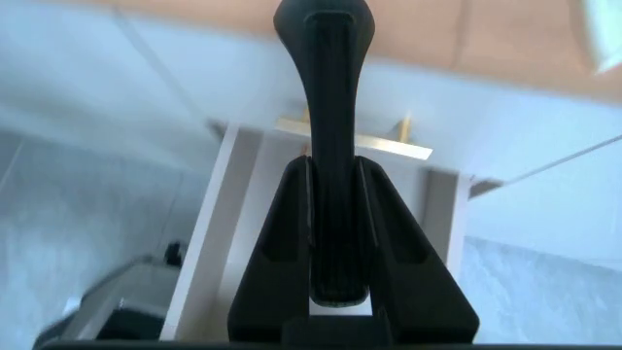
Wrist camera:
<question>Camera-to-spot at 66,229 range?
A) 487 millimeters
B) 975 millimeters</question>
<answer>B</answer>
<question>Who's closer to the camera, the spot at 59,205 or the spot at 215,15?
A) the spot at 59,205
B) the spot at 215,15</question>
<answer>B</answer>
<question>How far does the spot at 397,78 lie from the point of view of this shot?
A) 251 millimeters
B) 163 millimeters</question>
<answer>A</answer>
<question>From where this photo was taken, how far away is the spot at 71,174?
A) 2033 millimeters
B) 1002 millimeters</question>
<answer>B</answer>
